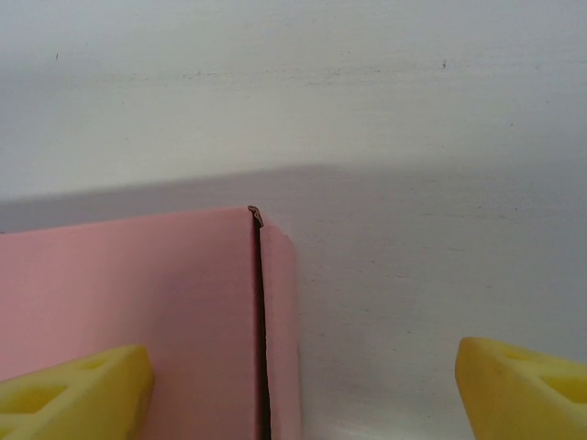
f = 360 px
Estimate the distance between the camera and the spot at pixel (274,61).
15.3cm
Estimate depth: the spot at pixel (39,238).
11.7cm
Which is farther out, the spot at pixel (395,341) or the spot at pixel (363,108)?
The spot at pixel (363,108)
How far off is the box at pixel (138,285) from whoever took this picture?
10.6cm
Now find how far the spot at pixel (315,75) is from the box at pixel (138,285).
10.5cm
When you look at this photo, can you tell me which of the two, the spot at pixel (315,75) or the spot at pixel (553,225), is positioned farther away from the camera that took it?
The spot at pixel (315,75)
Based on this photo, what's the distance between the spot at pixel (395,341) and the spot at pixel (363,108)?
8.7cm
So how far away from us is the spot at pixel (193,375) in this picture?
9.5cm
